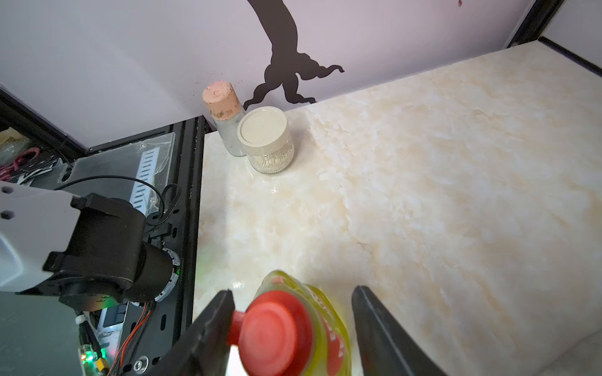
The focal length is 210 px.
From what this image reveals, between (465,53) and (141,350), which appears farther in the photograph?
(465,53)

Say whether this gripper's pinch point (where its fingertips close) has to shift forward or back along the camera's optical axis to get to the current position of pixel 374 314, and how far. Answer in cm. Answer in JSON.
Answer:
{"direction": "back", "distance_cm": 2.4}

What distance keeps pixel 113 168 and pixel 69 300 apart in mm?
330

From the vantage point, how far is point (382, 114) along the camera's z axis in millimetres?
388

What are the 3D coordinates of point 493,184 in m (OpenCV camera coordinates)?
(0.276, 0.005, 0.289)

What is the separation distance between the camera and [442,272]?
0.25m

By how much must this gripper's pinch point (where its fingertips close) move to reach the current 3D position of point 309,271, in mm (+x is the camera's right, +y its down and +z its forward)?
(20, 58, 176)

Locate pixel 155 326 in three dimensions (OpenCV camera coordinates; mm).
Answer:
(-167, 165, 255)

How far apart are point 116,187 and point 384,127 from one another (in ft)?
1.68

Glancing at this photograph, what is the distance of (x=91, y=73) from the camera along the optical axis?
375 mm

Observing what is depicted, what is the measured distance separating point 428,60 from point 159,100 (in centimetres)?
58.9

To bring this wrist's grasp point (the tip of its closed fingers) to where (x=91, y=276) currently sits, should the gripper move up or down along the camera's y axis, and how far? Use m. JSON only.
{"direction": "down", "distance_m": 0.022}

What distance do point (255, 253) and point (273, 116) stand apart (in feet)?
0.63

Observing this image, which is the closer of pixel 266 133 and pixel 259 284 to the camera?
pixel 259 284

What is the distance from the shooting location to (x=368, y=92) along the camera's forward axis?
423mm

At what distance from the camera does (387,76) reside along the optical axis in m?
0.48

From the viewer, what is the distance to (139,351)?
24.5 centimetres

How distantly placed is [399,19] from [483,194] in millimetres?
329

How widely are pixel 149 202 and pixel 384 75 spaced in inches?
21.25

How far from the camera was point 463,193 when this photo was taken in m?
0.29

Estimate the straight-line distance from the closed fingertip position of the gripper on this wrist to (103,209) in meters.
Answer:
0.20

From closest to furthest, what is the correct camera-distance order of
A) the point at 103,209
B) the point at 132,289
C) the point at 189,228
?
the point at 103,209, the point at 132,289, the point at 189,228

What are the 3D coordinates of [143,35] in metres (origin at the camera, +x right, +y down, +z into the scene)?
(-0.249, -0.225, 0.349)

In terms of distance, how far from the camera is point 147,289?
235 millimetres

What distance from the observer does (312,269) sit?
0.27 metres

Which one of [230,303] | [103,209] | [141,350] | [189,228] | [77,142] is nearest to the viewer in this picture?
[230,303]
